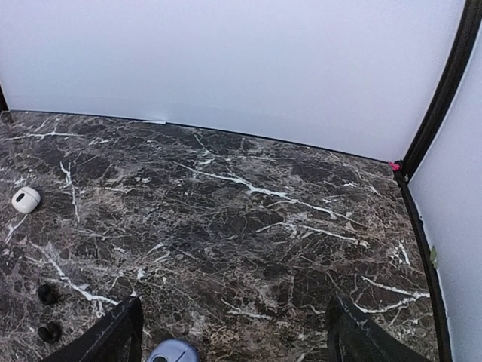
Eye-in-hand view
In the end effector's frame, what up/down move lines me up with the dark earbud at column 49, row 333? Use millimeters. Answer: Move 149 mm down.
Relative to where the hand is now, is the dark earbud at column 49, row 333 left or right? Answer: Pretty sure it's left.
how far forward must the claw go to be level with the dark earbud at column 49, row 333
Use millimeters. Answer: 45 mm or so.
